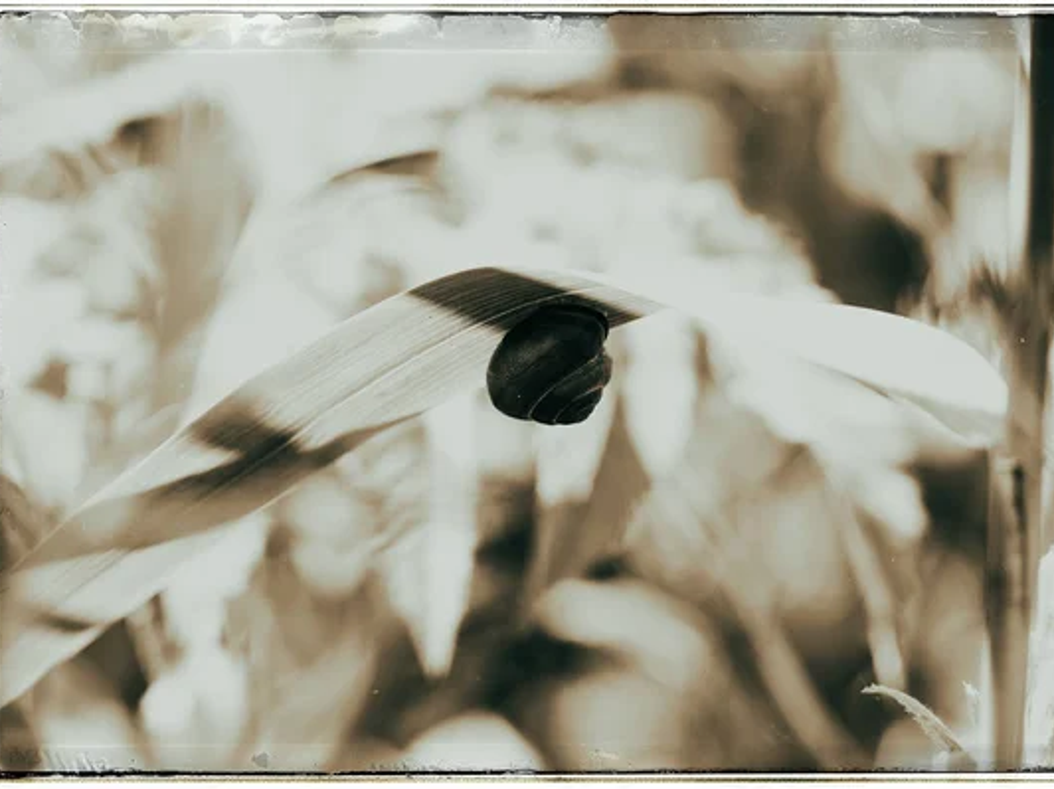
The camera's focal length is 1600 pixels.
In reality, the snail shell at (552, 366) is 2.1 cm wide.
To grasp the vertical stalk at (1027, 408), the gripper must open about 0.5 cm.
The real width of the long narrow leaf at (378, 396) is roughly 1.7 cm.
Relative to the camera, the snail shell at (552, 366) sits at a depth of 23.8 cm.
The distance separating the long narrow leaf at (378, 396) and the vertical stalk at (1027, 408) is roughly 9.8 cm.
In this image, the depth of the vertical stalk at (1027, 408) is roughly 24.2 cm.
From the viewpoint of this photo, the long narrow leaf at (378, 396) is 24.0 cm away.
